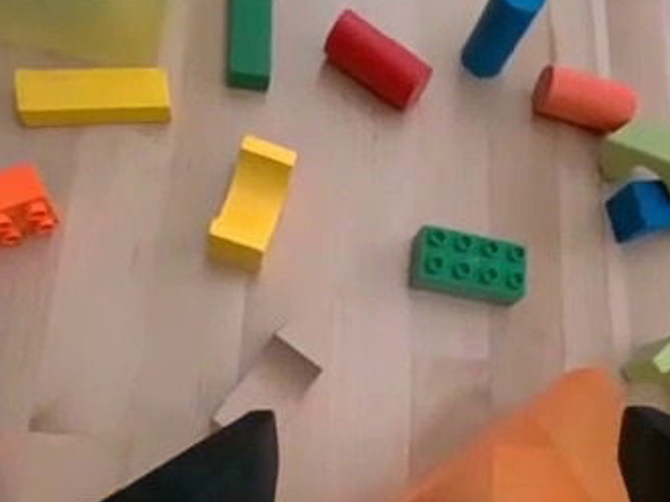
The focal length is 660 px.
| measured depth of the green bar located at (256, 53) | 37.7 cm |
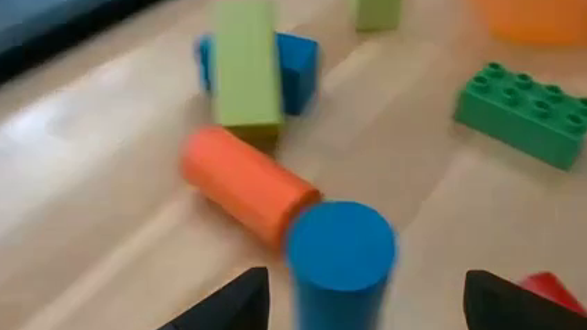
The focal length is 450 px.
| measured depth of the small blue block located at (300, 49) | 23.5 cm |
